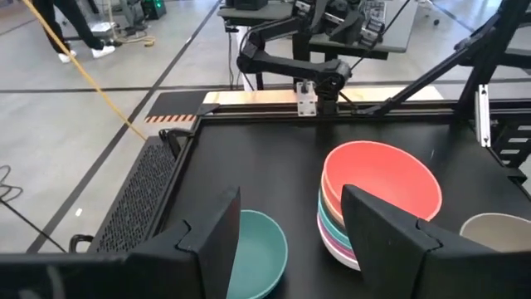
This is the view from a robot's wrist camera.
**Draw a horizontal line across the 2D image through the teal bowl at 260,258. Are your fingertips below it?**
No

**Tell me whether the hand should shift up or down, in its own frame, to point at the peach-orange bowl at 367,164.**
Down

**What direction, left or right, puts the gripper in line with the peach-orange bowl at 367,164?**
Right

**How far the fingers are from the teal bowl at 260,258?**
About 0.381 metres

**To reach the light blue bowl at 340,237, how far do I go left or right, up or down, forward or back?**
Right 0.089 metres / down 0.180 metres / forward 0.210 metres

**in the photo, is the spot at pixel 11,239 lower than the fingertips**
Yes

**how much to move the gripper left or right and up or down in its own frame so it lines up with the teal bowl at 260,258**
Left 0.023 metres / down 0.269 metres

